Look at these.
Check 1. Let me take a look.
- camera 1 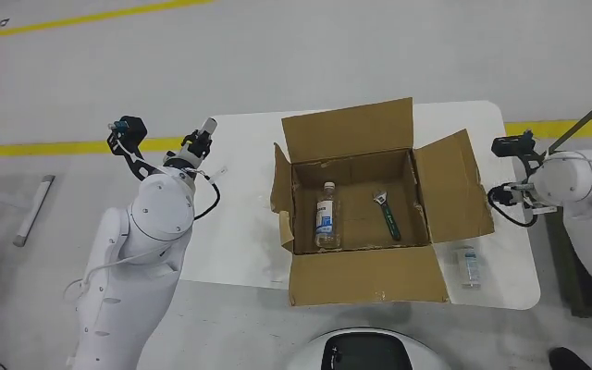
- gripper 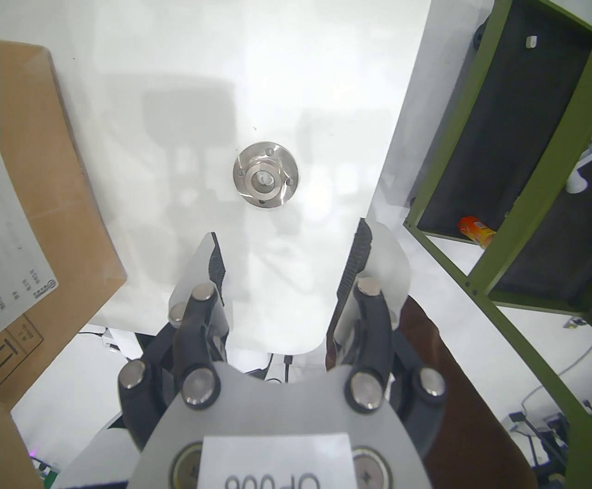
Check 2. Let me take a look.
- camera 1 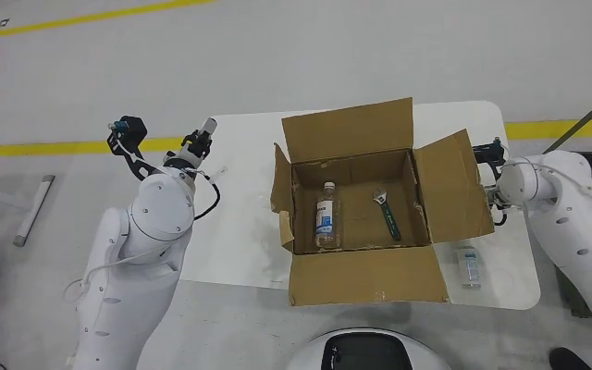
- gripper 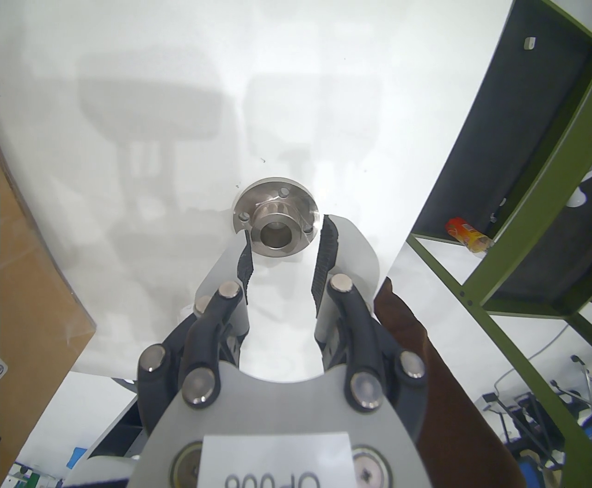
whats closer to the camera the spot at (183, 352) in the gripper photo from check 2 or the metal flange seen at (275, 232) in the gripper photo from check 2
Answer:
spot at (183, 352) in the gripper photo from check 2
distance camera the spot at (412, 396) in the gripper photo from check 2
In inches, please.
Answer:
2.4
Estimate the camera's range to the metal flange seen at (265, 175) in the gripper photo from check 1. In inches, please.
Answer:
7.1
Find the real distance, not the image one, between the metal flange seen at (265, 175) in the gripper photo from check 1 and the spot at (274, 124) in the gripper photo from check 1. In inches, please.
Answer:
1.6
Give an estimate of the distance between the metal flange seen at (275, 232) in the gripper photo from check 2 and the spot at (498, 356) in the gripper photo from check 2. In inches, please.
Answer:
84.1
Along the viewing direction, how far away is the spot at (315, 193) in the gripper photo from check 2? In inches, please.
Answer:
5.5
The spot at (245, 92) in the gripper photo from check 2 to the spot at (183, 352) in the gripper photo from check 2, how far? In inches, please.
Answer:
4.7
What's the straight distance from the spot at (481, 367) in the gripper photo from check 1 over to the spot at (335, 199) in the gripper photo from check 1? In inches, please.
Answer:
69.7
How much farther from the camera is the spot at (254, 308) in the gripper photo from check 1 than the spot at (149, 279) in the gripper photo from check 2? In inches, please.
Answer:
4.0
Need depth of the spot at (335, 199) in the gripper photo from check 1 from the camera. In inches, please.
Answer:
7.9
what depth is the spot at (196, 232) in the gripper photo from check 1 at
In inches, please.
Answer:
8.9
